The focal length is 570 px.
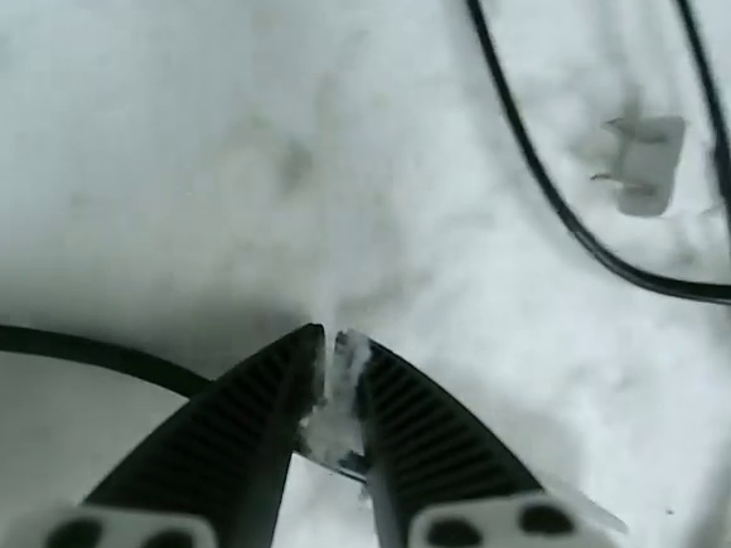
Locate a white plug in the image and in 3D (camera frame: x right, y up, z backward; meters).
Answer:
(330, 415), at (-0.007, -0.030, -0.119)

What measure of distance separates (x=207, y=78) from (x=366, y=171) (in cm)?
4.0

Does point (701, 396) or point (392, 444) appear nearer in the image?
point (392, 444)

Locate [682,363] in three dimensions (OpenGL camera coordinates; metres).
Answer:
(0.081, -0.023, -0.146)

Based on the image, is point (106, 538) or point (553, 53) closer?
point (106, 538)

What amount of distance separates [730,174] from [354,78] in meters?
0.090

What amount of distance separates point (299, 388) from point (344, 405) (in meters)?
0.010

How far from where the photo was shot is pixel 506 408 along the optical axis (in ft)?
0.452

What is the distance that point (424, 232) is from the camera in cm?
13.3

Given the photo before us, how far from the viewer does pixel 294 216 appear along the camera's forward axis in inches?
5.03

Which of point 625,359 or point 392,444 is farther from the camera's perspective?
point 625,359

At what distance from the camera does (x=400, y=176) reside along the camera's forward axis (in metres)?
0.132

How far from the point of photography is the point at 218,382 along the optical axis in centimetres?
11.0

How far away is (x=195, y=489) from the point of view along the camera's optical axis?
0.280 feet

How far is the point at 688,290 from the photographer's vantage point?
13.7 centimetres

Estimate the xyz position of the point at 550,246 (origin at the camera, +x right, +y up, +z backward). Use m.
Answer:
(0.045, 0.007, -0.139)

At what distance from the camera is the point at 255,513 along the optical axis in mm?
90

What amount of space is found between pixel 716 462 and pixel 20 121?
0.604 feet
